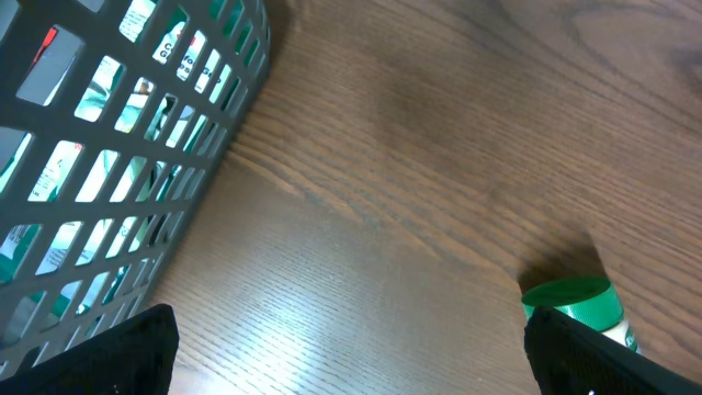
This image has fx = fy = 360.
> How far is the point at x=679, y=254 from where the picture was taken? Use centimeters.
The point at x=679, y=254 sits about 31.4 cm away.
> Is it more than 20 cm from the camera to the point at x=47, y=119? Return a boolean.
false
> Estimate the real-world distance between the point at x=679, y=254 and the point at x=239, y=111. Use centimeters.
The distance is about 41.1 cm.
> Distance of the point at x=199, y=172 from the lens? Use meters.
Estimated at 0.295 m.
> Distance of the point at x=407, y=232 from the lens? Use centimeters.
It's roughly 32.4 cm from the lens.
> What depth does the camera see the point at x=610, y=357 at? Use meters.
0.066 m, roughly.
